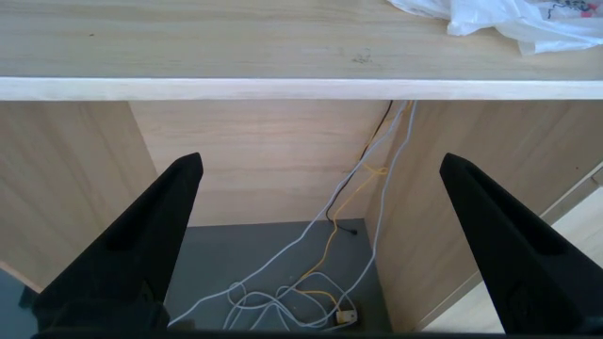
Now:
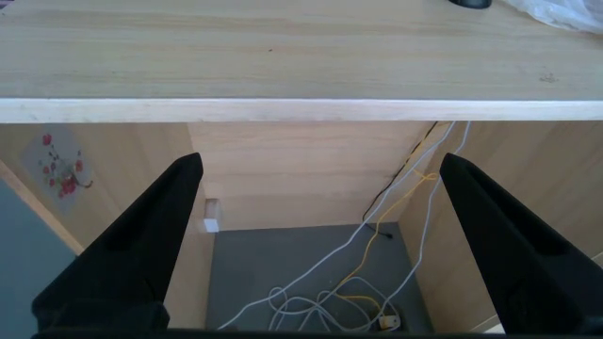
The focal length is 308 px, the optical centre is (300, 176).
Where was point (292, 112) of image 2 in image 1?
[88, 93]
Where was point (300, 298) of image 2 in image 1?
[258, 293]
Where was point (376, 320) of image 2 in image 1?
[332, 315]
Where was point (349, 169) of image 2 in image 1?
[304, 165]
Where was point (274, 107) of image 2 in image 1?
[68, 88]
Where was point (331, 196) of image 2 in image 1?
[290, 191]
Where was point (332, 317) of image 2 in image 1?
[289, 312]
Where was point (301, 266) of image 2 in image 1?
[262, 262]
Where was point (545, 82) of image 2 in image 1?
[359, 63]
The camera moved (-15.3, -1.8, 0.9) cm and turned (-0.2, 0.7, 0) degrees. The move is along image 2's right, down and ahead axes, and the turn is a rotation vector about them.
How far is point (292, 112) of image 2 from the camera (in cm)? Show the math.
In image 1: (88, 93)
Lens distortion: small
Without the rotation = (88, 93) rotated by (0.2, -0.7, 0) degrees = (82, 91)
Disparity in x = 82 - 292 = -210 px
Pixels from centre = 82 - 300 = -218 px
Depth = (focal length · move right - pixels from centre · move ahead) / disparity = (308 · (-15.3) - (-218) · 0.9) / (-210) = (-4712.4 - (-196.2)) / (-210) = -4516.2 / (-210) = 21.5 cm
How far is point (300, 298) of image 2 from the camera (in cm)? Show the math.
In image 1: (258, 293)
Lens distortion: small
Without the rotation = (258, 293) rotated by (0.2, -0.7, 0) degrees = (254, 292)
Disparity in x = 254 - 300 = -46 px
Pixels from centre = 254 - 300 = -46 px
Depth = (focal length · move right - pixels from centre · move ahead) / disparity = (308 · (-15.3) - (-46) · 0.9) / (-46) = (-4712.4 - (-41.4)) / (-46) = -4671 / (-46) = 101.5 cm
